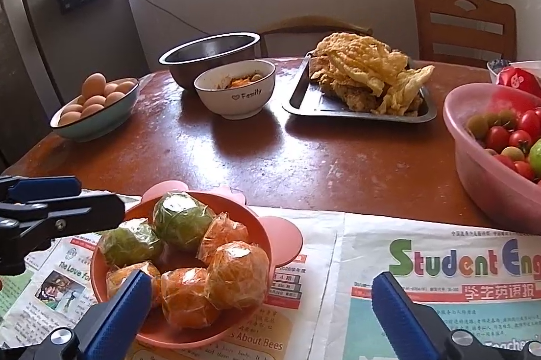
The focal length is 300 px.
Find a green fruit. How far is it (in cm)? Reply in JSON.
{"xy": [475, 124], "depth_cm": 26.2}
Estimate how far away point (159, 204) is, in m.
0.234
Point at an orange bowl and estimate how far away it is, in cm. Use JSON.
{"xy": [157, 332], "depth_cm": 18.1}
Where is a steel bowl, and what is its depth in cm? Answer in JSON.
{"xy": [184, 63], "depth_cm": 44.2}
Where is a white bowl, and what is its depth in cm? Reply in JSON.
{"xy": [241, 102], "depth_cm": 37.2}
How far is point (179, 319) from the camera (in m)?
0.172
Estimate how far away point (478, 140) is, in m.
0.264
